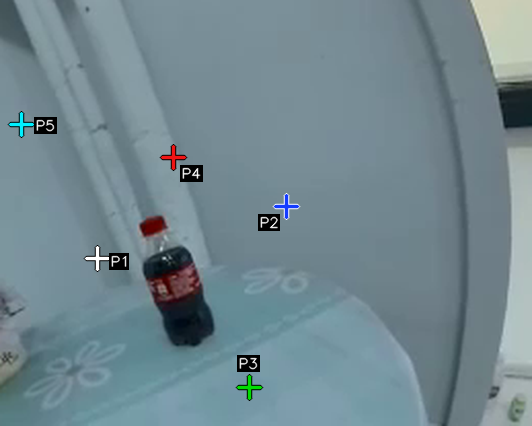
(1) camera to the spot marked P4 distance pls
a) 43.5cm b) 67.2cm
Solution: b) 67.2cm
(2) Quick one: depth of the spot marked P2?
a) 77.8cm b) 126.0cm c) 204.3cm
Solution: a) 77.8cm
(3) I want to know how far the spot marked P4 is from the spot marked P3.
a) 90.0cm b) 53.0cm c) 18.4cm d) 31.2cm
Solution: b) 53.0cm
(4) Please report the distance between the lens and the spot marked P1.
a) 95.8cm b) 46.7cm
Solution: a) 95.8cm
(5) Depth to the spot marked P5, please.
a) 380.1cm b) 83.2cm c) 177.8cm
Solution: b) 83.2cm
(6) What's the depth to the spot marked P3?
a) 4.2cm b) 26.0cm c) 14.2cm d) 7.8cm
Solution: b) 26.0cm
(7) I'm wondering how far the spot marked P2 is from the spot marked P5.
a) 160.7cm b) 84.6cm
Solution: b) 84.6cm
